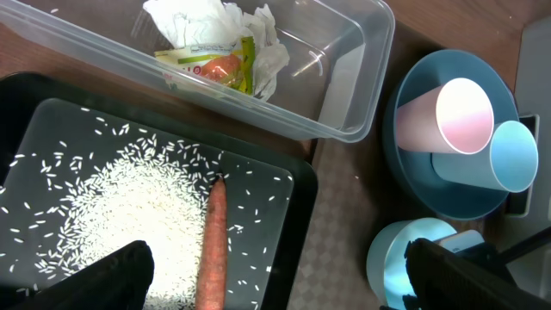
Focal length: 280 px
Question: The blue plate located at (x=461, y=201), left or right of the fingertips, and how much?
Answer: Close to 228 millimeters to the right.

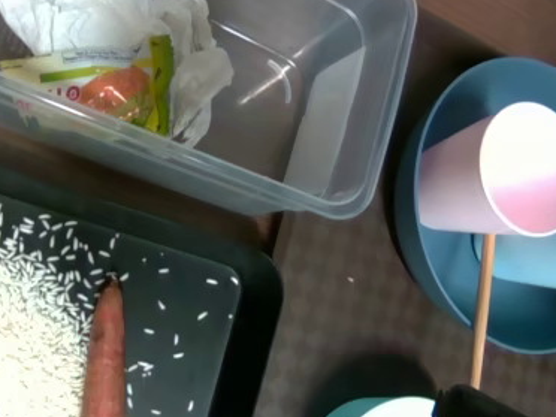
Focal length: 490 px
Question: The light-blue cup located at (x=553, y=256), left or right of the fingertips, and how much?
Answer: Close to 213 millimeters to the right.

